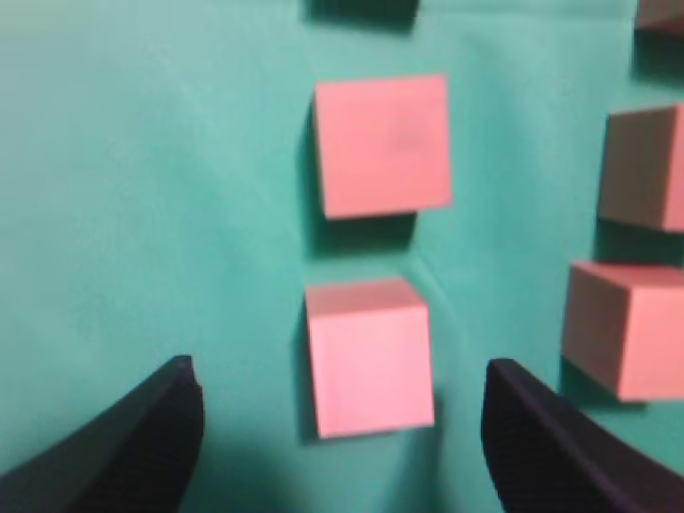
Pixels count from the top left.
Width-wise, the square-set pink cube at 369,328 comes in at 1.2 in.
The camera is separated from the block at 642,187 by 5.5 in.
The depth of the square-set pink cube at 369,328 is 5.0 in.
